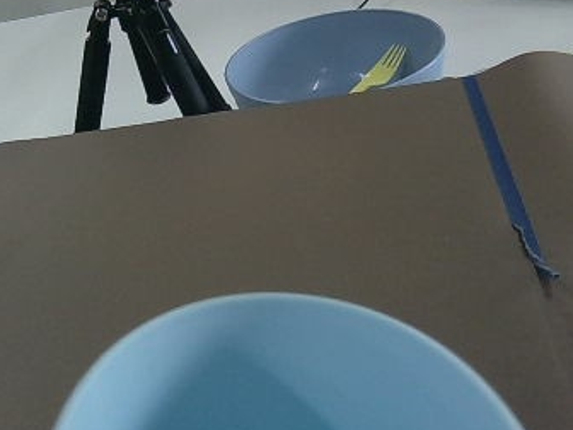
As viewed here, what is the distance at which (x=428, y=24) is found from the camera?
2.378ft

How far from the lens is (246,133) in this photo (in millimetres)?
598

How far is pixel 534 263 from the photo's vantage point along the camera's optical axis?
0.424 metres

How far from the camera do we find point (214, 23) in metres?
1.102

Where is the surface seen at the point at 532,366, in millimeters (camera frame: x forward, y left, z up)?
(369, -110, -67)

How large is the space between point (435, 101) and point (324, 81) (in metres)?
0.211

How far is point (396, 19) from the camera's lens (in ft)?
2.495

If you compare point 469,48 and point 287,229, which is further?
point 469,48

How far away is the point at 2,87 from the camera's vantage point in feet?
3.447

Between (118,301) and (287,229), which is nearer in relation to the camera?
(118,301)

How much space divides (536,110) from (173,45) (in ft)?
0.960

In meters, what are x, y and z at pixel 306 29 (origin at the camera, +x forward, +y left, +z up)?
(0.780, -0.019, 0.182)

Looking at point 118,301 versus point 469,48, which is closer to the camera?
point 118,301

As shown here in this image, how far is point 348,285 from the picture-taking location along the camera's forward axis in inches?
17.12

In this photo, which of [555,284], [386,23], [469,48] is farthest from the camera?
[469,48]

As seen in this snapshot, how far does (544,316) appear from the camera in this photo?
0.394 m

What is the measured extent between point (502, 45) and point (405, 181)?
0.430 m

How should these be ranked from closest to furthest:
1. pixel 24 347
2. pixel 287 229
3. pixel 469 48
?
pixel 24 347, pixel 287 229, pixel 469 48

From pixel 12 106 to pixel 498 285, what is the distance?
75.7 centimetres

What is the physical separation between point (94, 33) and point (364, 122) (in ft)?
0.827

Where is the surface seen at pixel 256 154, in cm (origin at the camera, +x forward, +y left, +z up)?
(56.9, 2.2, 4.4)

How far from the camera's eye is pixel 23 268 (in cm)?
50.1

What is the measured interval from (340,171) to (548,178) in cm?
12.8
